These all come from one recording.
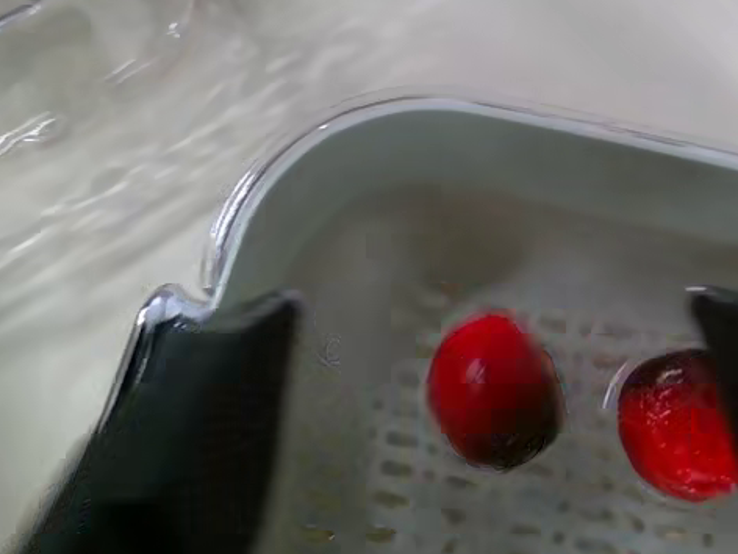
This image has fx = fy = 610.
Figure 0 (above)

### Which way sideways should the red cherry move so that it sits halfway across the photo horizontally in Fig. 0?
Left

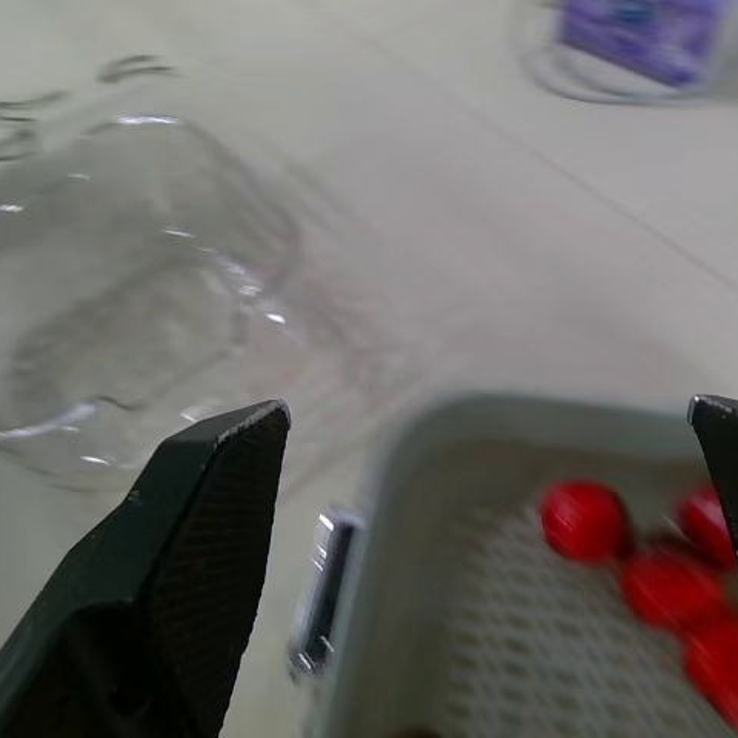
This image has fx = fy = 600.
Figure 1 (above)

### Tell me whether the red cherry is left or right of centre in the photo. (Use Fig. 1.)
Right

